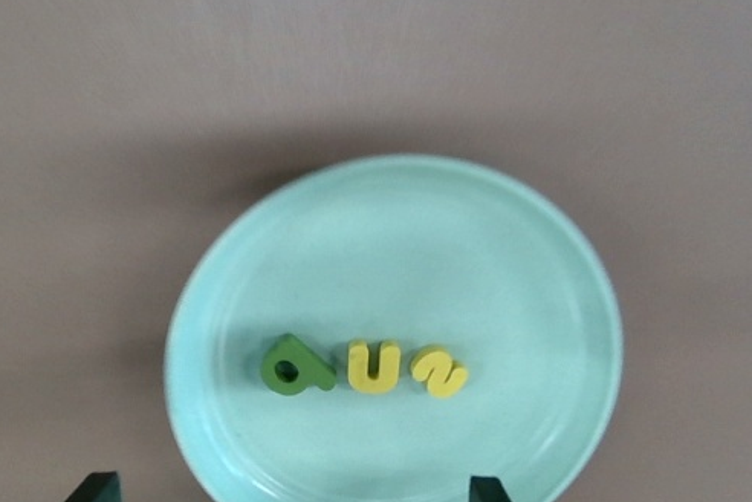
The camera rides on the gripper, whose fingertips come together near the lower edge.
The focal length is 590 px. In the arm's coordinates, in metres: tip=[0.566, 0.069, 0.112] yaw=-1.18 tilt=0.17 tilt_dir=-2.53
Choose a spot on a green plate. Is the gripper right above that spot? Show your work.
Green plate: at (382, 259)
Spot straight below the gripper: (304, 347)
Error right in the picture ≈ 0.036 m
Error up in the picture ≈ 0.037 m
Picture right, in the arm's axes = (cos(yaw), sin(yaw)) = (cos(-1.18), sin(-1.18)) = (0.381, -0.925)
Picture up, in the arm's axes = (-sin(yaw), cos(yaw)) = (0.925, 0.381)
Move = error right × picture right + error up × picture up = 0.036 × (0.381, -0.925) + 0.037 × (0.925, 0.381) = (0.048, -0.019) m
Target = tip + move = (0.566, 0.069) + (0.048, -0.019) = (0.614, 0.050) m
Length of the move = √(0.048² + (-0.019)²) = 0.052 m
Lined up (within 0.02 m)? 0.052 ≥ 0.02, so no
